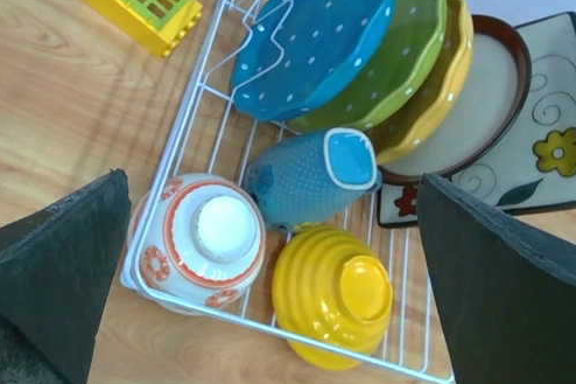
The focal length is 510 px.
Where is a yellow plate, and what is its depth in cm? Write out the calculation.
Pixel: (411, 125)
Edge pixels: (386, 162), (469, 12)
Size in the image = √((469 - 386)² + (162 - 12)²) = 171 px
True size ≈ 14.7 cm
Distance from the camera = focal length × true size / size in the image = 510 × 14.7 / 171 = 43.8 cm
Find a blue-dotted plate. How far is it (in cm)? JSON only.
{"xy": [307, 51], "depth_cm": 45.3}
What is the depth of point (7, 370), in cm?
8.0
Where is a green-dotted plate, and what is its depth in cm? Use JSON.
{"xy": [390, 78], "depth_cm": 42.0}
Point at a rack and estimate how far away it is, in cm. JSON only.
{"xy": [218, 137], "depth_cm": 47.5}
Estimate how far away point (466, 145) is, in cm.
45.4
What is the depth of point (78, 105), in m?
0.43
